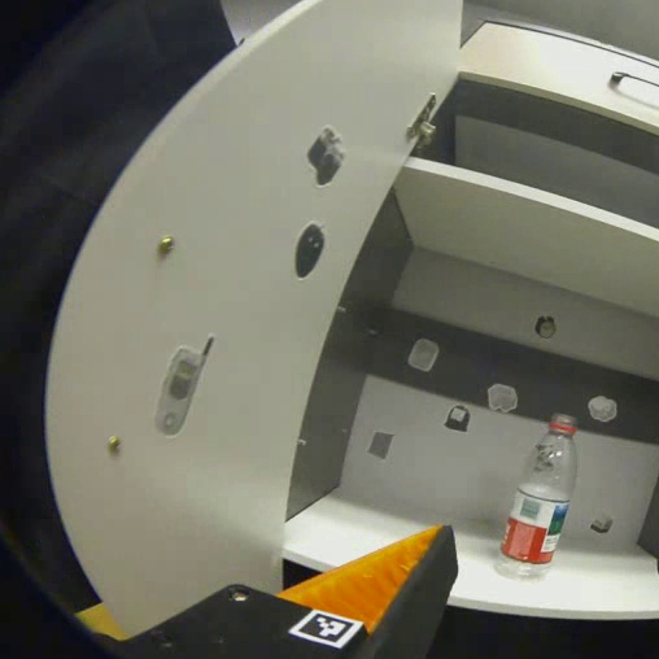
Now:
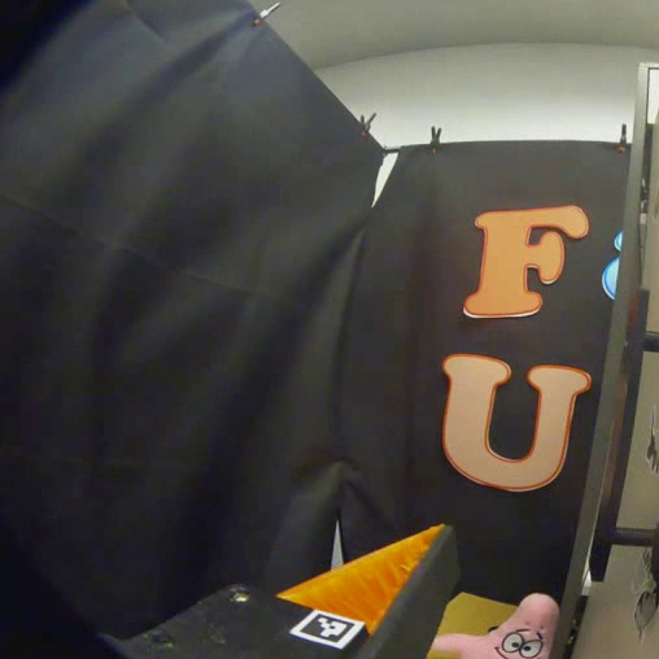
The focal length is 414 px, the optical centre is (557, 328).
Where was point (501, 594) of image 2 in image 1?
hidden
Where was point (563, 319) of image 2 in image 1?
hidden
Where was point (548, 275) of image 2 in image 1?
hidden
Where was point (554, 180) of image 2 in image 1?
hidden
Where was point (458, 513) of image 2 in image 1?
hidden
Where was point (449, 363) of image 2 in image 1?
hidden
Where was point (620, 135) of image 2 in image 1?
hidden
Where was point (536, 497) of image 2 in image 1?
hidden
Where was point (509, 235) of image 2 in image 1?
hidden
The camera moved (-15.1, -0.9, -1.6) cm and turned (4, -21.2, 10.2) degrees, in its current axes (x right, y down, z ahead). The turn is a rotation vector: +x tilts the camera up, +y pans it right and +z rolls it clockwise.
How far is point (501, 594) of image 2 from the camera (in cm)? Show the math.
Match in image 1: hidden, so can't triangulate
Depth by eye ≈ 74.4 cm
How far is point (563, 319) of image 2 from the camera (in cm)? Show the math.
Match in image 1: hidden, so can't triangulate
Depth by eye ≈ 84.2 cm
